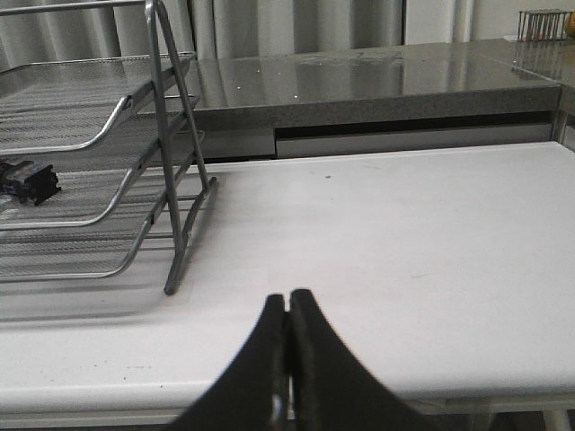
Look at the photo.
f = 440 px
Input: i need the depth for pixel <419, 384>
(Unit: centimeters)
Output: 32.7
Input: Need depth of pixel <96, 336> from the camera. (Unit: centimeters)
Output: 39.3
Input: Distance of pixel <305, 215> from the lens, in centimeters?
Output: 57.3
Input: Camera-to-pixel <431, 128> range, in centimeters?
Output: 75.2
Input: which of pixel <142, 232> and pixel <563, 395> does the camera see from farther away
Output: pixel <142, 232>
